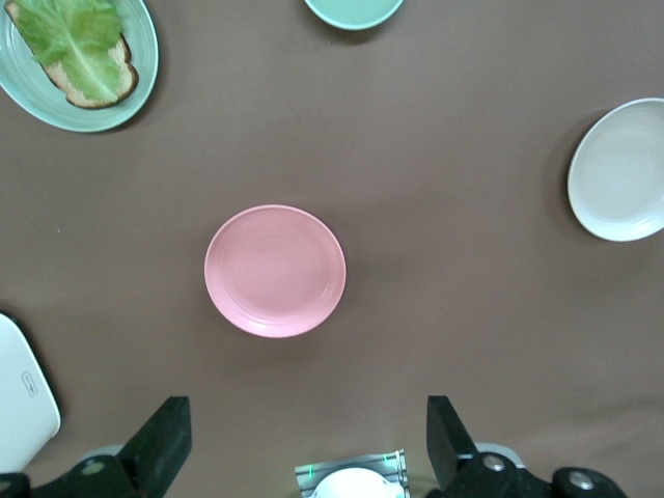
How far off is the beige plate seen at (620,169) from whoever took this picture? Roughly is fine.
about 573mm

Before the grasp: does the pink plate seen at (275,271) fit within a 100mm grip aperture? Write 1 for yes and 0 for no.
0

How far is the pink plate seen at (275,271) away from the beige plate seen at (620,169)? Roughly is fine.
about 520mm

